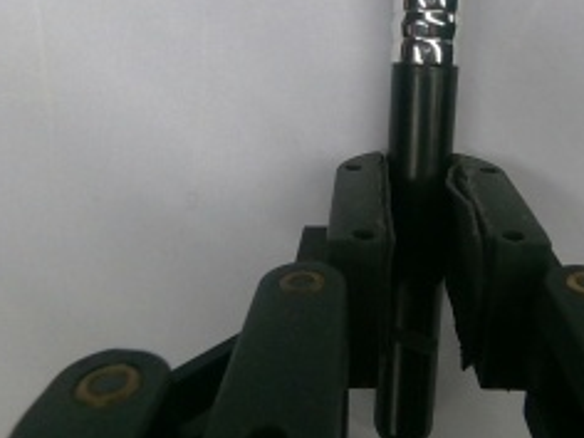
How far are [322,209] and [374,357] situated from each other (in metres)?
0.042

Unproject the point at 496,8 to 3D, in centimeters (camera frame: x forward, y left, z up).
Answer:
(9.6, -3.9, 4.0)

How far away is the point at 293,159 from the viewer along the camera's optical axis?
0.107 meters

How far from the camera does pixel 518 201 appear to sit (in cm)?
7.6

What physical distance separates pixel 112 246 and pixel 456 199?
0.072m

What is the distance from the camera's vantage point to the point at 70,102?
4.40 inches

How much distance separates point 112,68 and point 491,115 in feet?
0.244

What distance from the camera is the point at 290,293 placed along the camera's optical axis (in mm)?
67

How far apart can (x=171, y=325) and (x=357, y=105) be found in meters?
0.059

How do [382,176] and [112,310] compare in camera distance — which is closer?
[382,176]

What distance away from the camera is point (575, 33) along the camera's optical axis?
9.4 centimetres

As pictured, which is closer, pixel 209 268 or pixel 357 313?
pixel 357 313

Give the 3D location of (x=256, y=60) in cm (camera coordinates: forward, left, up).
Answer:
(10.5, 0.7, 3.1)

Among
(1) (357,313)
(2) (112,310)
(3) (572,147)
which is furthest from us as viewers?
(2) (112,310)

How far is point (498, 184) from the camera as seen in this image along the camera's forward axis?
0.262ft

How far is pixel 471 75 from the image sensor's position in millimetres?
99

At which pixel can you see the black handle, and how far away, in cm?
(419, 139), 8.1 cm

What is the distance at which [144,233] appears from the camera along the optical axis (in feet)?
0.377
